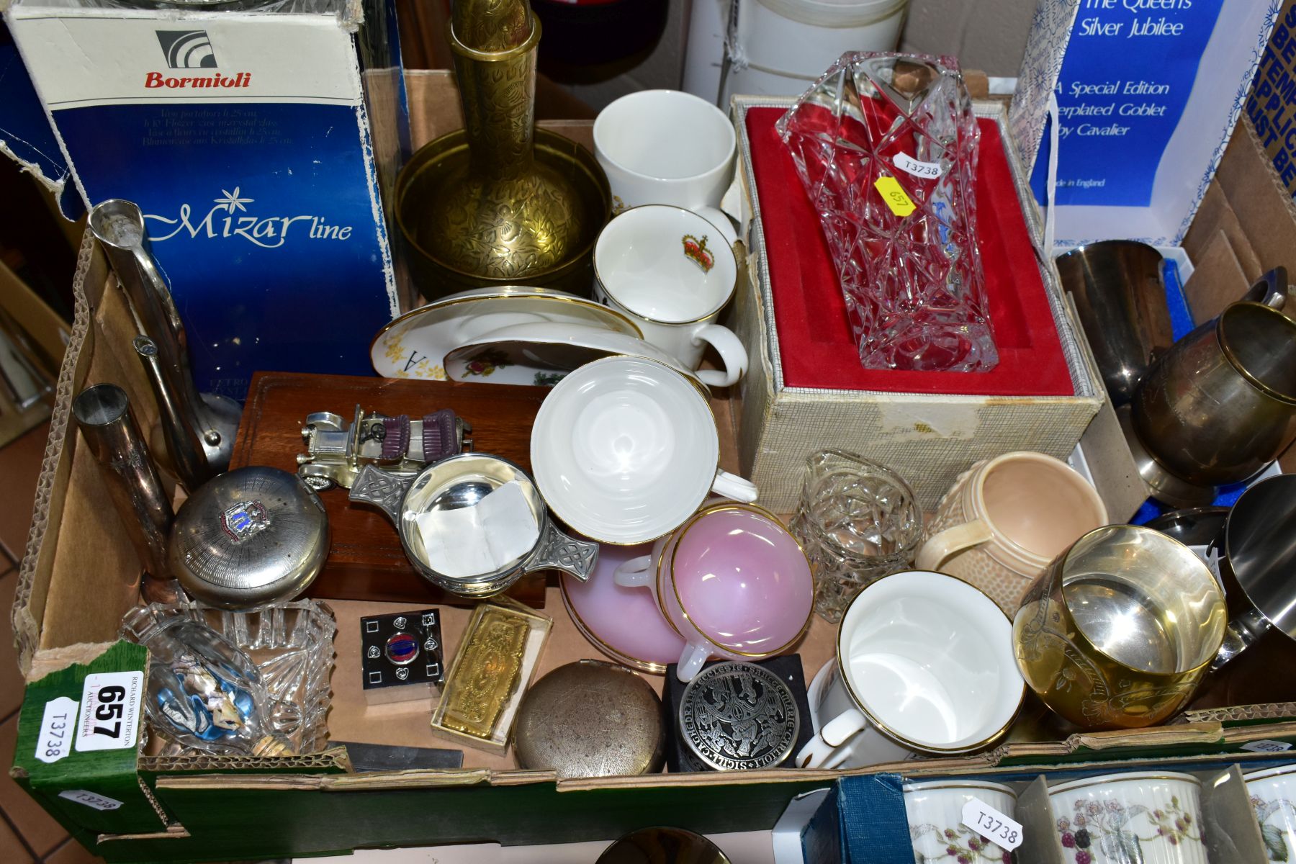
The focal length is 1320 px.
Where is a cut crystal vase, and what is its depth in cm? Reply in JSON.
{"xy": [897, 205], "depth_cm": 65.5}
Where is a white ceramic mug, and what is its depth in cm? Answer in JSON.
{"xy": [628, 450], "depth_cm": 60.7}
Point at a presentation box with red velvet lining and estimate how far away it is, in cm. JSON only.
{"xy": [894, 403], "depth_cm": 60.2}
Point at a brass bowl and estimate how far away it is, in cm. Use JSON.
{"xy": [456, 162], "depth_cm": 70.9}
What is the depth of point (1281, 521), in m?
0.619
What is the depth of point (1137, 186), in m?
0.750
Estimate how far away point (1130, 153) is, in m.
0.737
